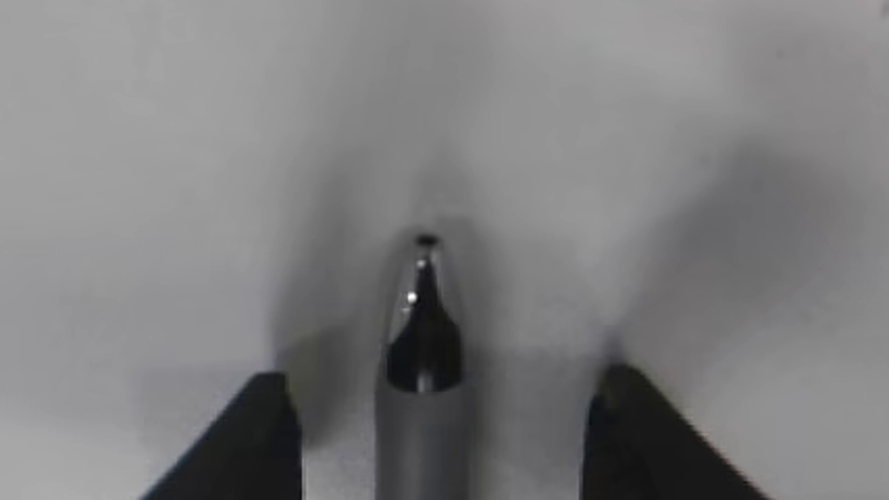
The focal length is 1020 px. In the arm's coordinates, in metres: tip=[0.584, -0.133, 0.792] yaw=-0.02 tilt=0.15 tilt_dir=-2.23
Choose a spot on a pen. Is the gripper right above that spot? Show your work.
Pen: pixel (423, 403)
Spot straight below the gripper: (437, 401)
Gap right in the image ≈ -0.001 m
Gap up in the image ≈ 0.006 m
Image right, in the arm's axes = (cos(yaw), sin(yaw)) = (cos(-0.02), sin(-0.02)) = (1.000, -0.020)
Image up, in the arm's axes = (-sin(yaw), cos(yaw)) = (0.020, 1.000)
Move = gap right * image right + gap up * image up = -0.001 * (1.000, -0.020) + 0.006 * (0.020, 1.000) = (-0.001, 0.006) m
New position = tip + move = (0.584, -0.133) + (-0.001, 0.006) = (0.583, -0.127) m
Distance to move = sqrt((-0.001)^2 + 0.006^2) = 0.006 m
Lined up (within 0.02 m)? 0.006 < 0.02, so yes
